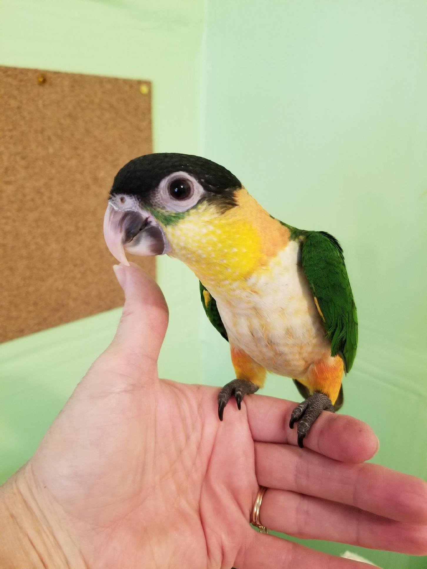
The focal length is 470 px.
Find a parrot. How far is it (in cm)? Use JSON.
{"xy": [245, 275], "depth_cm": 17.0}
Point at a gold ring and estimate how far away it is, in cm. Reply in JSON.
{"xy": [257, 510], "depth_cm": 20.7}
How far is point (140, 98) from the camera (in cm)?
26.5
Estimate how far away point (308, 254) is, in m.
0.176
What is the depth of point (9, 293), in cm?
24.1
